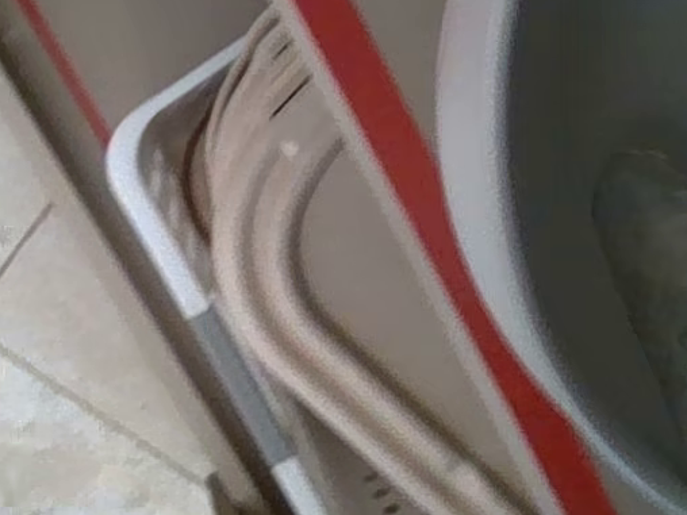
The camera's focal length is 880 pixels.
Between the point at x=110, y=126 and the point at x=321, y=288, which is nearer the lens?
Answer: the point at x=321, y=288
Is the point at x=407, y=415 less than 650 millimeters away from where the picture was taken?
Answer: yes
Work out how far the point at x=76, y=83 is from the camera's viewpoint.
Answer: roughly 537 millimeters
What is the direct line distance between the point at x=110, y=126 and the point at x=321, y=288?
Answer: roughly 330 millimeters
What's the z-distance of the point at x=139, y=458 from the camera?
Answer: roughly 675 millimeters
